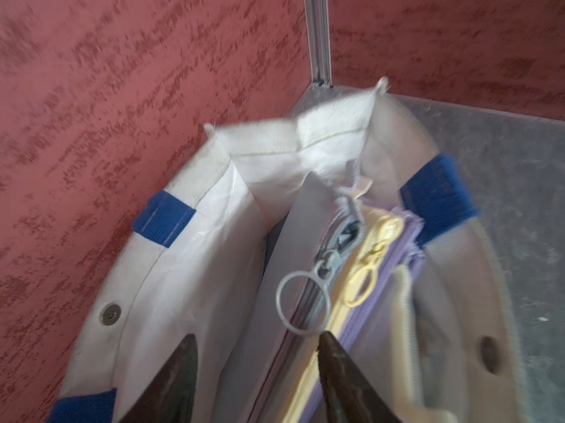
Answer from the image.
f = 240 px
What's the depth of the spot at <137, 75> in this frame? Use m. Answer in JSON.
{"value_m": 0.258}

How far is the spot at <207, 249> from me, looking through this camera? Use m. Answer in JSON.
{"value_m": 0.230}

Give me the range from the camera to the spot at <500, 397>. Use m. Answer in JSON.
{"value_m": 0.104}

Which of these two is further from the camera: the spot at <251, 225>, the spot at <170, 198>? Answer in JSON.
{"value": "spot at <251, 225>"}

Tell me if the spot at <387, 70> is beyond 0.4 meters from the camera. Answer in JSON.
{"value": true}

What's the range from the camera to the spot at <130, 369>? Use m. Answer in JSON.
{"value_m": 0.171}

Please compute the straight-line distance between the spot at <207, 249> and the spot at <170, 198>. Use m. Answer in JSON.
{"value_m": 0.065}

Please determine how far apart the spot at <137, 75> and the spot at <500, 397> are. Use m. Answer in JSON.
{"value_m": 0.368}

